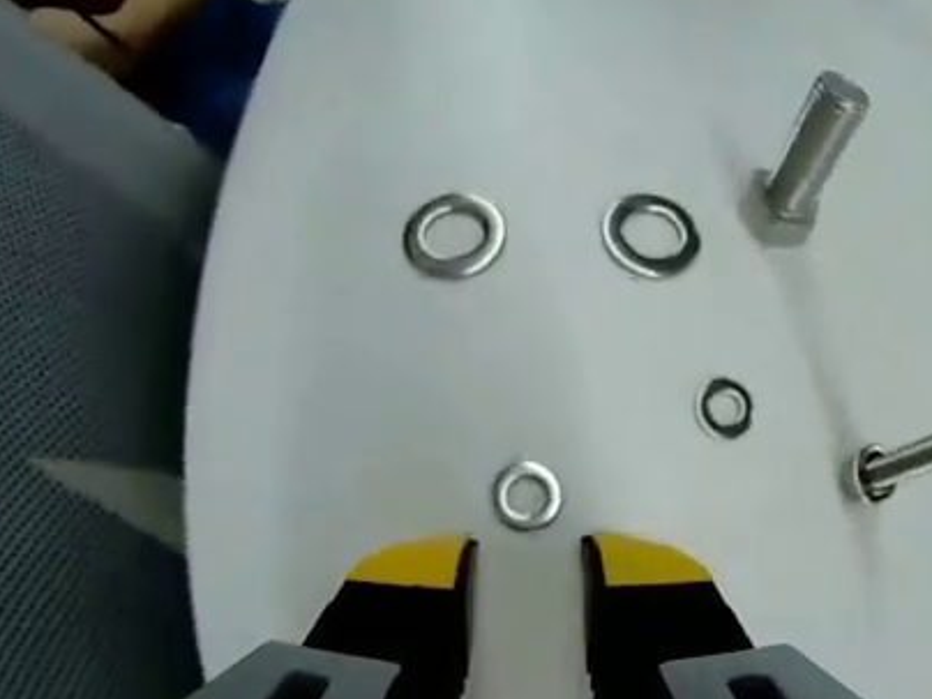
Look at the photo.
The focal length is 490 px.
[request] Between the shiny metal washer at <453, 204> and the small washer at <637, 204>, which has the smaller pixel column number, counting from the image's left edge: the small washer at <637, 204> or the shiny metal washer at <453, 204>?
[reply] The shiny metal washer.
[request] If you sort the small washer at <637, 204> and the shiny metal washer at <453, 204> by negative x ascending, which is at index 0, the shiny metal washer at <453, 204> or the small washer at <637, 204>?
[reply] The small washer.
